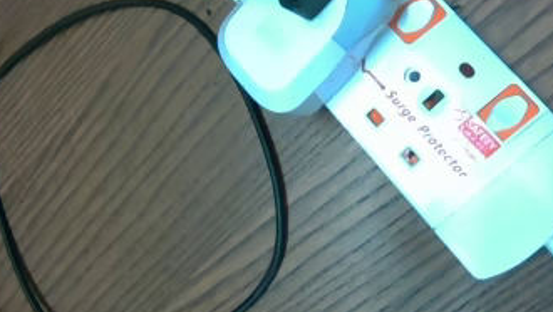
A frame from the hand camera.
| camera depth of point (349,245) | 263 mm |
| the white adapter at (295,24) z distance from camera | 211 mm |
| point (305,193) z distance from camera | 271 mm |
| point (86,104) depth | 324 mm |
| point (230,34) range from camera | 223 mm |
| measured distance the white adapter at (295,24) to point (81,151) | 174 mm |
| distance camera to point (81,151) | 325 mm |
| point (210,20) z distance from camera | 293 mm |
